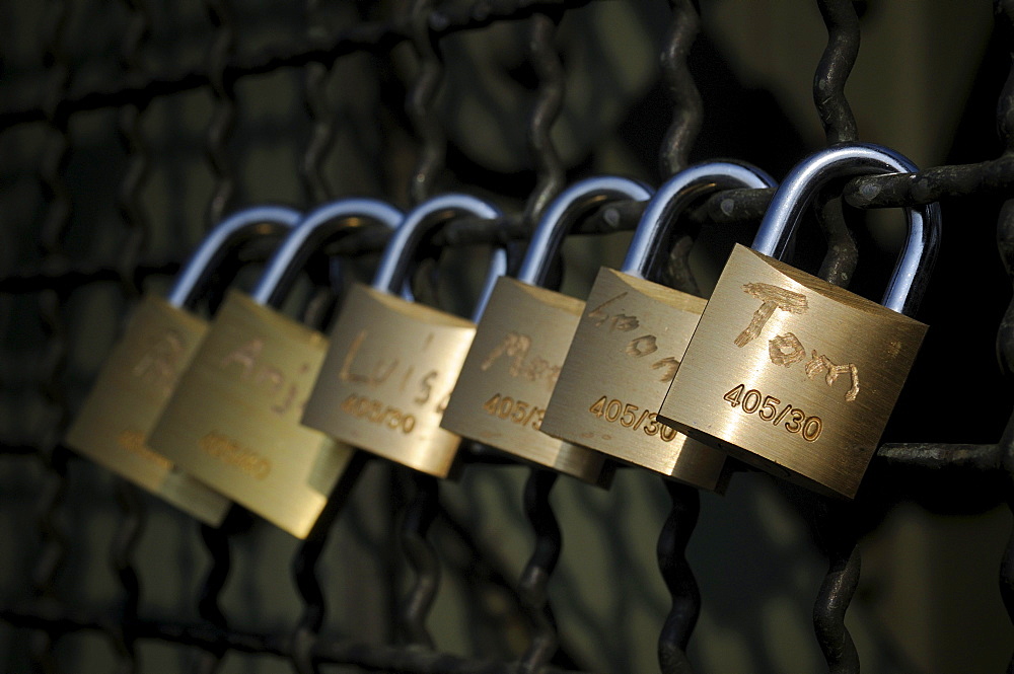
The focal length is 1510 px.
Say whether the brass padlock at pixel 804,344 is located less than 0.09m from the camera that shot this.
No.

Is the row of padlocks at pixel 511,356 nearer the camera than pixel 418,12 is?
Yes.

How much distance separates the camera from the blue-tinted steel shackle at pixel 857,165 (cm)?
23.4

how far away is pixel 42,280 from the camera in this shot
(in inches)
14.7

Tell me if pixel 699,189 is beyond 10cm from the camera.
Yes.

